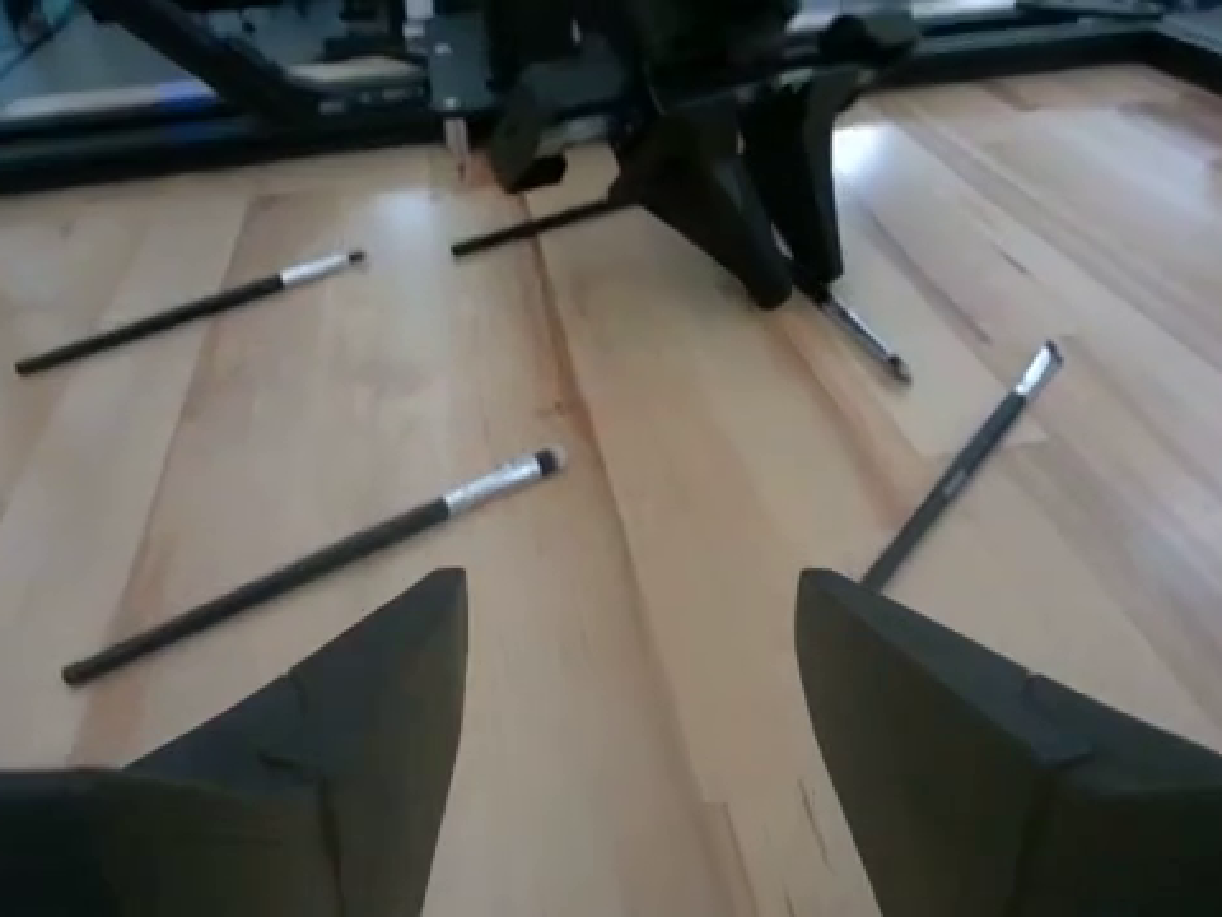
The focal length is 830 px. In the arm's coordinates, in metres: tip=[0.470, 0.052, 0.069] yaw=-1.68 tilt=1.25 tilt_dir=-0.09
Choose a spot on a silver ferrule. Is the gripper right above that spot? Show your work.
Silver ferrule: at (520, 472)
Where the gripper would land: (643, 878)
Gap right in the image: about -0.027 m
Gap up in the image: about 0.117 m
Image right, in the arm's axes = (cos(yaw), sin(yaw)) = (cos(-1.68), sin(-1.68)) = (-0.109, -0.994)
Image up, in the arm's axes = (-sin(yaw), cos(yaw)) = (0.994, -0.109)
Move = gap right * image right + gap up * image up = -0.027 * (-0.109, -0.994) + 0.117 * (0.994, -0.109) = (0.119, 0.014) m
New position = tip + move = (0.470, 0.052) + (0.119, 0.014) = (0.589, 0.066) m
Distance to move = sqrt(0.119^2 + 0.014^2) = 0.120 m
Lined up (within 0.02 m)? 0.120 >= 0.02, so no
